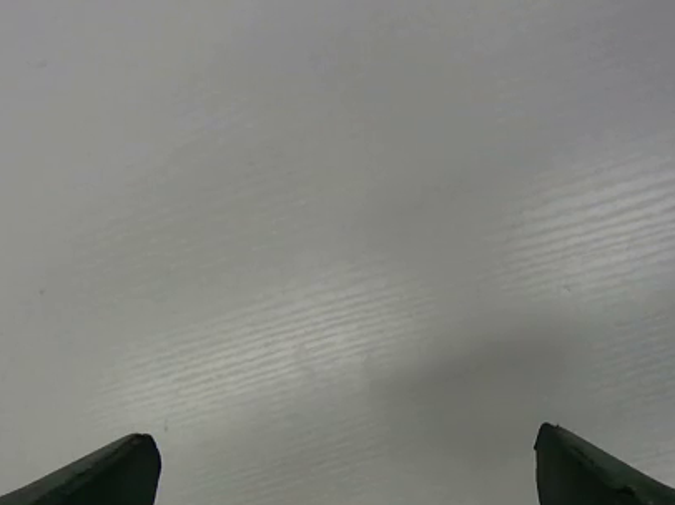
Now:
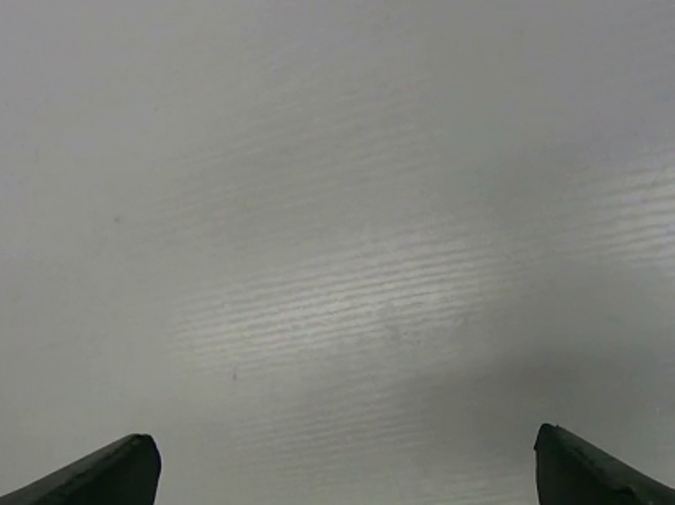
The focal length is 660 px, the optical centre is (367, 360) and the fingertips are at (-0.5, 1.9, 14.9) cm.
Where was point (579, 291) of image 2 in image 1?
[466, 321]
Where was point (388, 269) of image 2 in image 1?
[297, 317]
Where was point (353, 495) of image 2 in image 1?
out of view
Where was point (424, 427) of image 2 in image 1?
[345, 454]
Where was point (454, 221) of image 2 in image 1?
[353, 268]
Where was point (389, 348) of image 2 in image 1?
[306, 386]
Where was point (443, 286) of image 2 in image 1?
[348, 327]
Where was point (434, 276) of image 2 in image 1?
[339, 319]
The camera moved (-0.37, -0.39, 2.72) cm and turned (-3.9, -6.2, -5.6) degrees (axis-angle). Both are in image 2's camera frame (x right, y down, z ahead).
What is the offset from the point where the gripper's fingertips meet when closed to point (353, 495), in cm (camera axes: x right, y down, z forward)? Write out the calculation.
In image 1: out of view, so can't triangulate
Depth by eye ≈ 25.0 cm
Right of the camera = (x - centre x) × depth / focal length = (353 - 367) × 25.0 / 660 = -0.5 cm
Down from the camera = (y - centre y) × depth / focal length = (495 - 360) × 25.0 / 660 = 5.1 cm
Offset = (right, down, depth) - fingertips = (-0.5, 5.1, 25.0) - (-0.5, 1.9, 14.9) = (0.0, 3.2, 10.1) cm
Between the fingers? no
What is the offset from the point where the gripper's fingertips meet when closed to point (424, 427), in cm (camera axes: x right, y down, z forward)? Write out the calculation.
In image 1: (345, 454)
Lens distortion: small
Corrected for the turn = (345, 454) rotated by (3.9, 6.2, 5.6) degrees = (409, 410)
Disparity in y = 410 - 427 = -17 px
Pixels from centre = 410 - 360 = 50 px
Depth = (focal length × move down - pixels from centre × move ahead) / disparity = (660 × (-0.39) - 50 × 2.72) / (-17) = (-257.4 - 136) / (-17) = -393.4 / (-17) = 23.1 cm
Right of the camera = (x - centre x) × depth / focal length = (424 - 367) × 23.1 / 660 = 2.0 cm
Down from the camera = (y - centre y) × depth / focal length = (427 - 360) × 23.1 / 660 = 2.3 cm
Offset = (right, down, depth) - fingertips = (2.0, 2.3, 23.1) - (-0.5, 1.9, 14.9) = (2.5, 0.4, 8.2) cm
Between the fingers? no
